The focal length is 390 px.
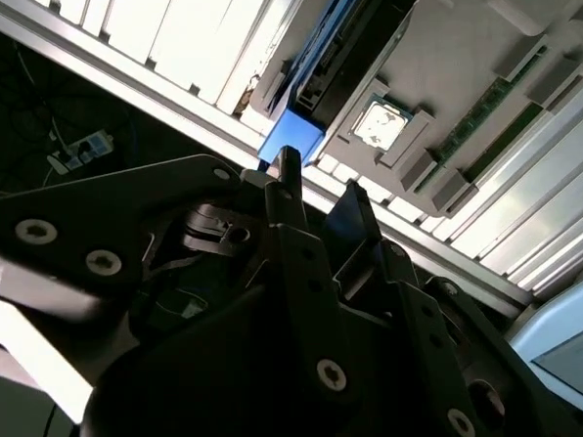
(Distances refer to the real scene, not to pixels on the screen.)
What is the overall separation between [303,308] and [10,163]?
153.3cm

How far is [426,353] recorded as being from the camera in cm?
8.0

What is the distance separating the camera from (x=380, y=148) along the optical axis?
318 millimetres

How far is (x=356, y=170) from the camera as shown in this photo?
34.4cm

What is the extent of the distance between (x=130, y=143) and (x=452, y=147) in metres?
1.131

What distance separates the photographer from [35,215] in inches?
2.71

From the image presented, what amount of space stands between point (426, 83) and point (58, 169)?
131.3cm

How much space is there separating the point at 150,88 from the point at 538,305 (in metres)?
0.436

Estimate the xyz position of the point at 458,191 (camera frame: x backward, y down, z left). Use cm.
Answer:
(-32.2, -2.3, -13.9)

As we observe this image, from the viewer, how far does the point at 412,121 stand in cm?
30.7

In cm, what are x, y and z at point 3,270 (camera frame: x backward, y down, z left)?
(-6.1, 0.8, 4.7)

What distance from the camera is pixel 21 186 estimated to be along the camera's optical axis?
1.311 meters

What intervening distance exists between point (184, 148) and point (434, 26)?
104.8 cm

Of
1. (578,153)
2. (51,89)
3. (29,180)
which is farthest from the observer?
(29,180)

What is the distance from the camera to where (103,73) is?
0.312 meters

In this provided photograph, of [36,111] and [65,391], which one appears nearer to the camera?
[65,391]

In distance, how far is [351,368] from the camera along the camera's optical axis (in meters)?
0.068

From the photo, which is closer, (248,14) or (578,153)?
(248,14)

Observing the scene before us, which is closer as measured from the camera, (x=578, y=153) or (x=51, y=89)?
(x=578, y=153)

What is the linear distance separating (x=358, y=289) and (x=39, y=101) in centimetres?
135.9

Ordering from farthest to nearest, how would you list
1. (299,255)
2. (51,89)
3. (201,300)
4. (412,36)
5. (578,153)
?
(201,300) → (51,89) → (578,153) → (412,36) → (299,255)

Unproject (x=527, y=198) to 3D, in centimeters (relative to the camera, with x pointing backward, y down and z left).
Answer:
(-35.7, -1.8, -21.8)

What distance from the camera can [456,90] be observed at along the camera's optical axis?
302 millimetres
